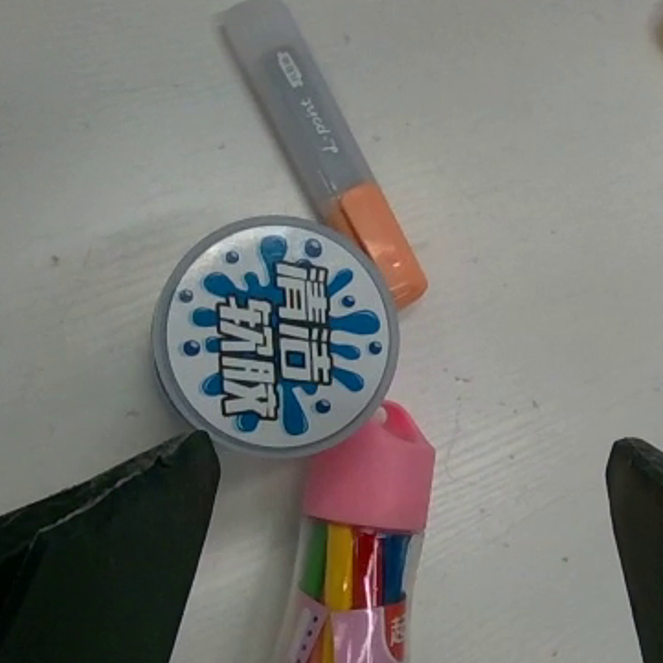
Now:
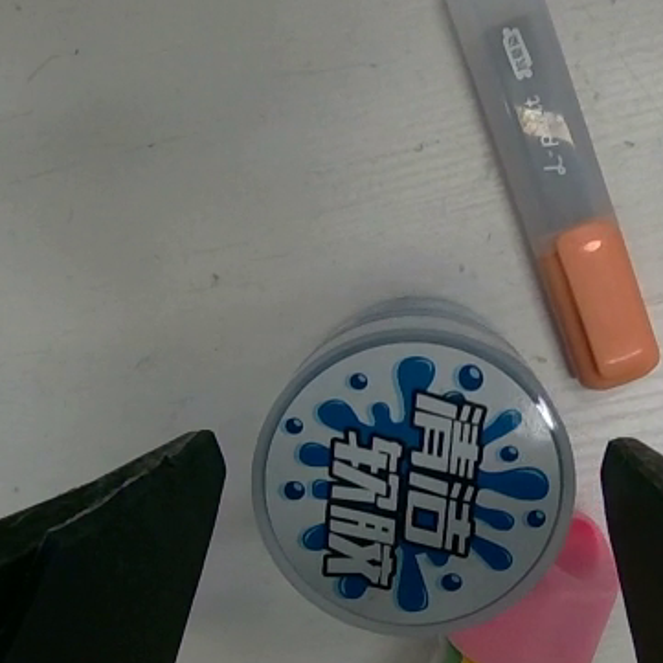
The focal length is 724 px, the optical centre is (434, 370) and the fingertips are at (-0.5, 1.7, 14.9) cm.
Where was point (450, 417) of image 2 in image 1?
[303, 278]
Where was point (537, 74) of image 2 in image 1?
[306, 83]
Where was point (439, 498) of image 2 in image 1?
[304, 341]
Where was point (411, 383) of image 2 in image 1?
[271, 255]
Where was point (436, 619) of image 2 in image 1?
[316, 439]
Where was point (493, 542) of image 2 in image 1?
[347, 370]
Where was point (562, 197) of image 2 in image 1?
[338, 169]
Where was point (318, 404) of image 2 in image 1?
[203, 277]
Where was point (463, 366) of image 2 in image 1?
[307, 240]
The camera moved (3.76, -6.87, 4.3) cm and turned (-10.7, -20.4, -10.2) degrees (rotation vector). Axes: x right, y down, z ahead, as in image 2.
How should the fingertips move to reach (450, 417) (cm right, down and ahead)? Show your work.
Same point in image 1: (303, 278)
Lens distortion: small
Corrected for the turn = (303, 278) rotated by (10.7, 20.4, 10.2) degrees = (595, 135)
Disparity in y = 135 - 417 = -282 px
Pixels from centre = 135 - 370 = -235 px
Depth = (focal length * move down - pixels from centre * move ahead) / disparity = (724 * (-6.87) - (-235) * 4.3) / (-282) = (-4973.88 - (-1010.5)) / (-282) = -3963.38 / (-282) = 14.1 cm
Right of the camera = (x - centre x) * depth / focal length = (450 - 434) * 14.1 / 724 = 0.3 cm
Down from the camera = (y - centre y) * depth / focal length = (417 - 370) * 14.1 / 724 = 0.9 cm
From the fingertips = (right, down, depth) - fingertips = (0.3, 0.9, 14.1) - (-0.5, 1.7, 14.9) = (0.8, -0.8, -0.8) cm
Would the fingertips close on that exact spot? maybe
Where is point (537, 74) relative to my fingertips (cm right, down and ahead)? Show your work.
Same point in image 1: (306, 83)
Lens distortion: small
Corrected for the turn = (306, 83) rotated by (10.7, 20.4, 10.2) degrees = (639, -91)
Disparity in y = -91 - 74 = -165 px
Pixels from centre = -91 - 370 = -461 px
Depth = (focal length * move down - pixels from centre * move ahead) / disparity = (724 * (-6.87) - (-461) * 4.3) / (-165) = (-4973.88 - (-1982.3)) / (-165) = -2991.58 / (-165) = 18.1 cm
Right of the camera = (x - centre x) * depth / focal length = (537 - 434) * 18.1 / 724 = 2.6 cm
Down from the camera = (y - centre y) * depth / focal length = (74 - 370) * 18.1 / 724 = -7.4 cm
From the fingertips = (right, down, depth) - fingertips = (2.6, -7.4, 18.1) - (-0.5, 1.7, 14.9) = (3.1, -9.1, 3.2) cm
Would the fingertips close on that exact spot? no
